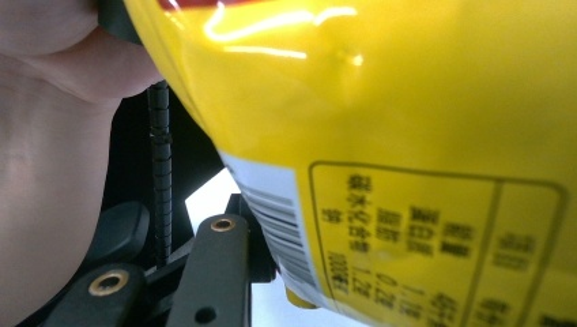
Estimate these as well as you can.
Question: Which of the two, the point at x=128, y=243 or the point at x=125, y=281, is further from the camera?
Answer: point at x=128, y=243

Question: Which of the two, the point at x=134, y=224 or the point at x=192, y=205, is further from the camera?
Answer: point at x=192, y=205

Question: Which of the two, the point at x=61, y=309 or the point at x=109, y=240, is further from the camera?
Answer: point at x=109, y=240

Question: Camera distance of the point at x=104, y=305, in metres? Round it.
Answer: 0.06

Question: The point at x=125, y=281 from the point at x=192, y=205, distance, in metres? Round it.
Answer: 0.38

